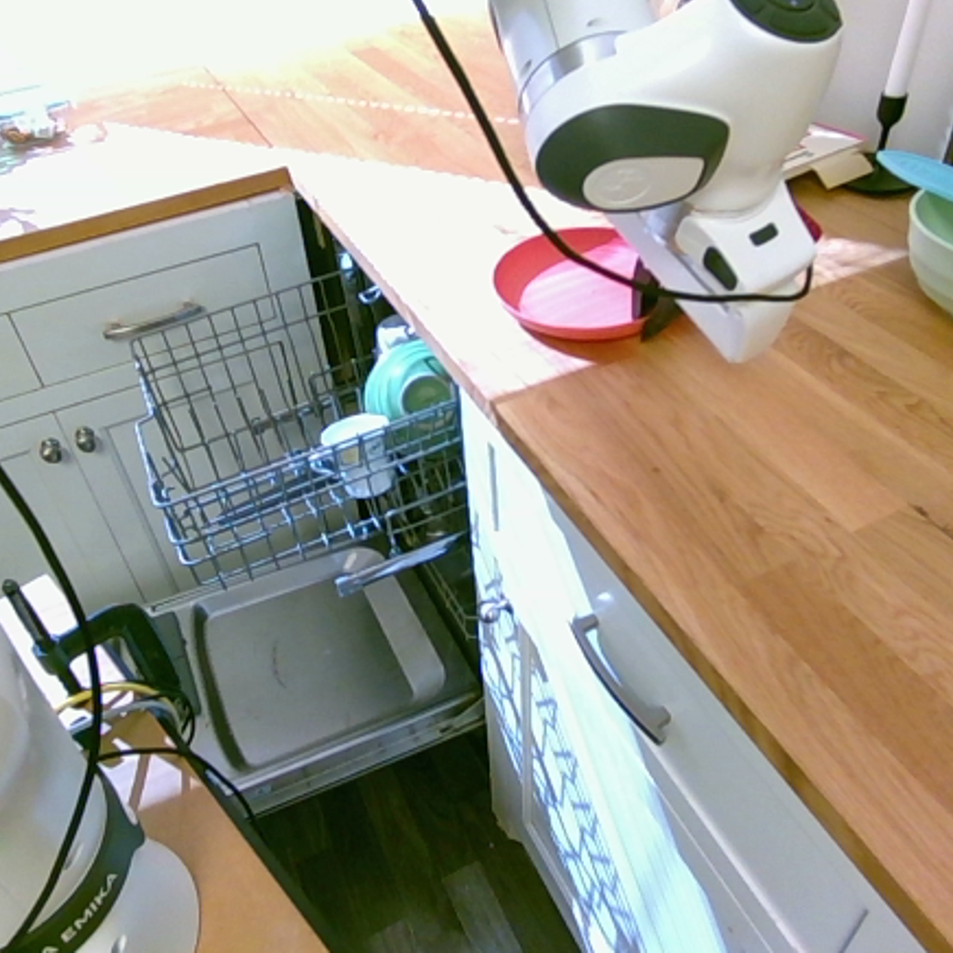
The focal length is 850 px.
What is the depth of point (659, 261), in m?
0.67
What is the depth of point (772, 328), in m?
0.60
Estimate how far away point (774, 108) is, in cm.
47.8
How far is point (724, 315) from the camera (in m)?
0.62
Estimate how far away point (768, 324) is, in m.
0.60
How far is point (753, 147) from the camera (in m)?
0.50
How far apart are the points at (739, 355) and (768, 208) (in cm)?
10.7
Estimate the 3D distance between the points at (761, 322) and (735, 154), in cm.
13.1
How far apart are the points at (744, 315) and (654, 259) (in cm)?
10.8
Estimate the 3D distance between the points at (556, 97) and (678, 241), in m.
0.15
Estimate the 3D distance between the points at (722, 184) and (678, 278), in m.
0.12
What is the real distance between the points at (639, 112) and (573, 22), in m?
0.07
